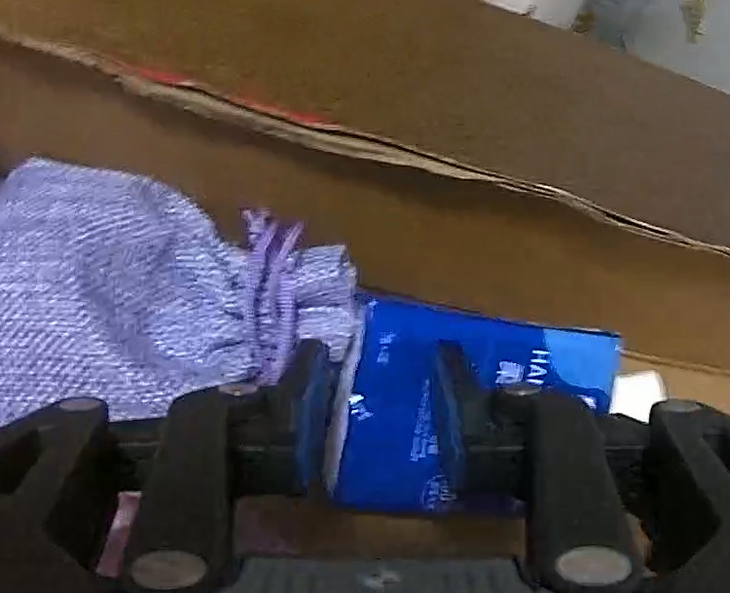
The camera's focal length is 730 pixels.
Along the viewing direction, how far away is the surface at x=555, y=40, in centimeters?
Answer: 36.2 centimeters
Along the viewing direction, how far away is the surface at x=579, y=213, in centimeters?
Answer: 19.6 centimeters
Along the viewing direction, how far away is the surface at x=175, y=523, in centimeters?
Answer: 7.2 centimeters
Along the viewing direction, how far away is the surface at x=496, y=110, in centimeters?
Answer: 31.1 centimeters
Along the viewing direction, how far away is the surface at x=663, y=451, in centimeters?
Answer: 9.1 centimeters
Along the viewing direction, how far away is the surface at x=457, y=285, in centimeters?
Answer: 22.6 centimeters
